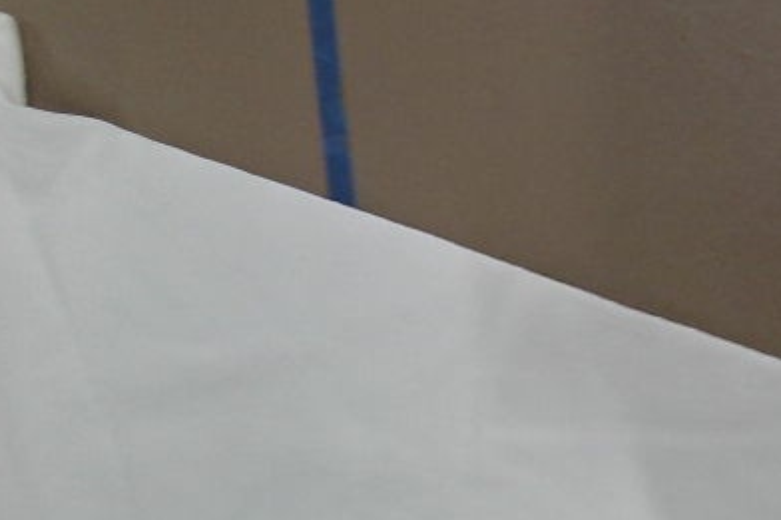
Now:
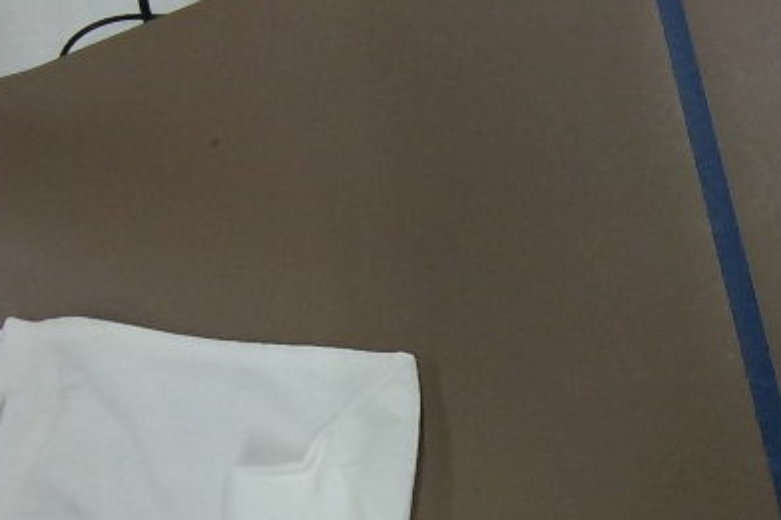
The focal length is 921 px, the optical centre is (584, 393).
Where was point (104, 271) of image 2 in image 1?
out of view
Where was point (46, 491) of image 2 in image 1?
out of view
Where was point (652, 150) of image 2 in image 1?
out of view
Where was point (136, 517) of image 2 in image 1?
out of view
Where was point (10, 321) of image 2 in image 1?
out of view
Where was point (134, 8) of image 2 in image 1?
out of view
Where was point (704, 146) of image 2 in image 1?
out of view
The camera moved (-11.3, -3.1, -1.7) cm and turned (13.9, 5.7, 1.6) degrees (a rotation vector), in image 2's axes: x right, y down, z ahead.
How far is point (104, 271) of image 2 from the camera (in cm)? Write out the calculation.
In image 1: out of view, so can't triangulate
Depth ≈ 42.4 cm
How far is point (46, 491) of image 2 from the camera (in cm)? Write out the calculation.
In image 1: out of view, so can't triangulate
Depth ≈ 40.5 cm
